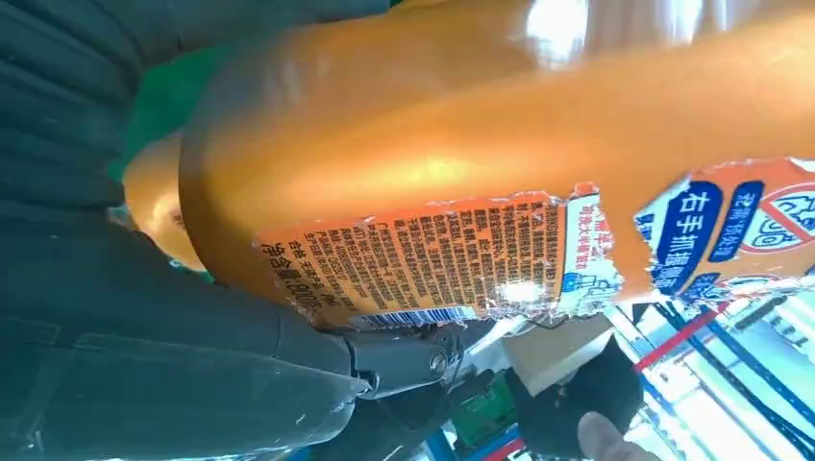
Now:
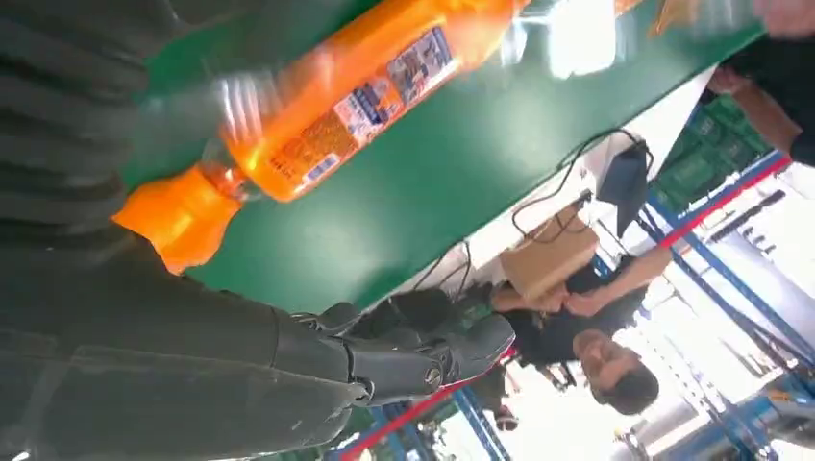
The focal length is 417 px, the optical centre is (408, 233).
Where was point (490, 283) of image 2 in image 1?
[491, 371]
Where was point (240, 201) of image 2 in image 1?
hidden
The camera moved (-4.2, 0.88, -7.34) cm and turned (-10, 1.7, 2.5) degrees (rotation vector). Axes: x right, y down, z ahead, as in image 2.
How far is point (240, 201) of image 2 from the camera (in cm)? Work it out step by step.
In image 1: hidden, so can't triangulate
Estimated depth ~ 33.9 cm
